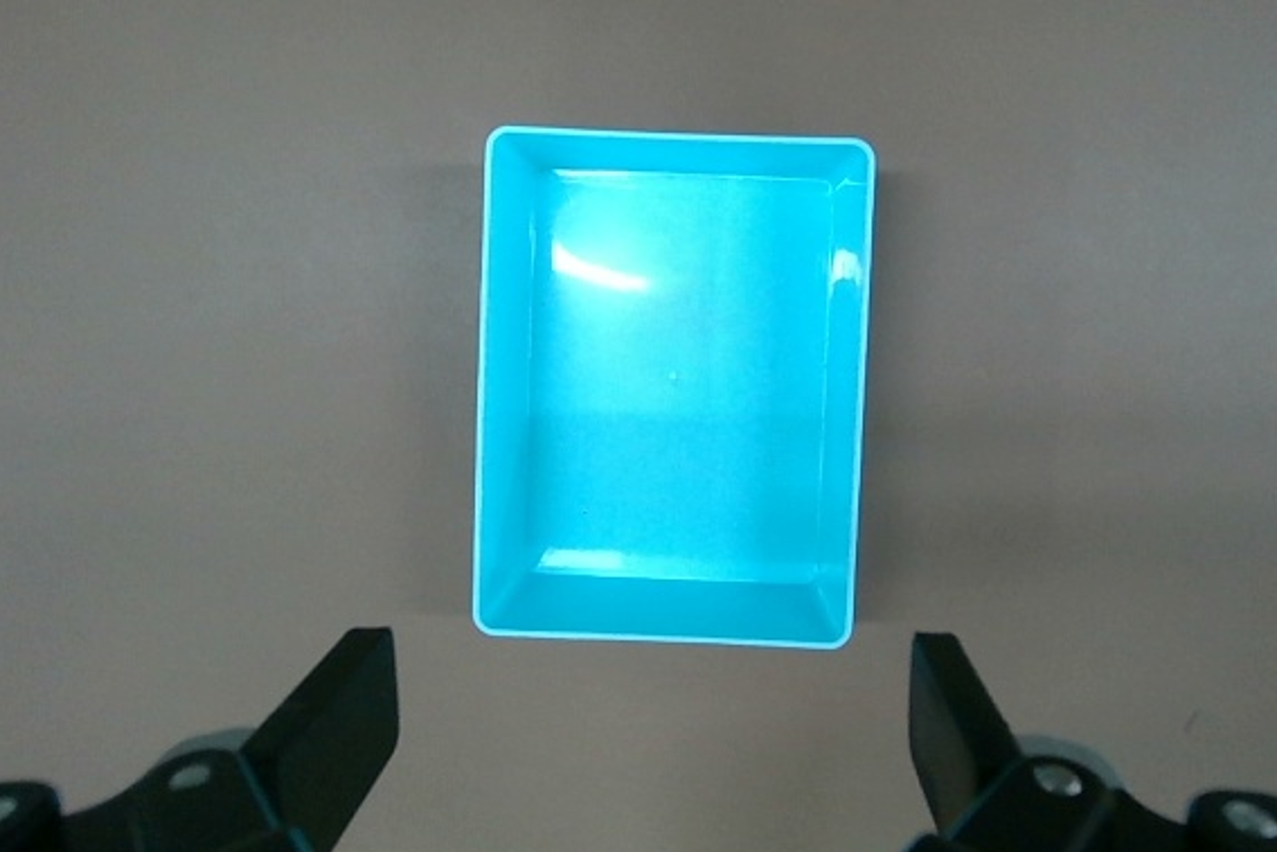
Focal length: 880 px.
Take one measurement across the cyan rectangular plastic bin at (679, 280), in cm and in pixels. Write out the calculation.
True span ≈ 32.6 cm
Opposite edges: (660, 639), (682, 137)
Apparent span = √((682 - 660)² + (639 - 137)²) = 502 px
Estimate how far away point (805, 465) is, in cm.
64.8
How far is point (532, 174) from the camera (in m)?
0.63
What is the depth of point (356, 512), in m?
0.65
